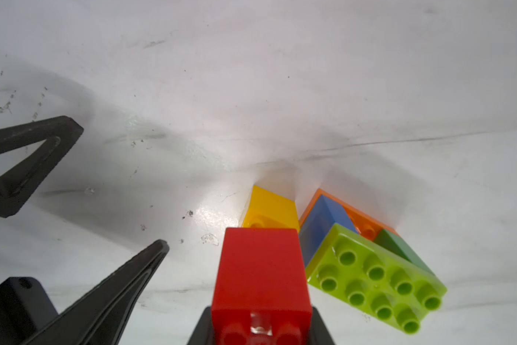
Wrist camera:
I'm curious how wide the green lego brick seen at (354, 270) is. Measure in cm.
Answer:
Around 3.1 centimeters
How far does the yellow brick seen at (271, 209) lie from the point of view of this shot, in cm?
Answer:
Around 15.0 centimeters
How much does the green lego brick seen at (354, 270) measure along its longest side, in cm?
Answer:
Around 6.3 centimeters
distance from the green lego brick seen at (354, 270) to the yellow brick seen at (271, 209), in cm?
Answer:
Around 5.5 centimeters
depth of the green lego brick seen at (354, 270)
Measure in cm.
Answer:
Around 12.2 centimeters
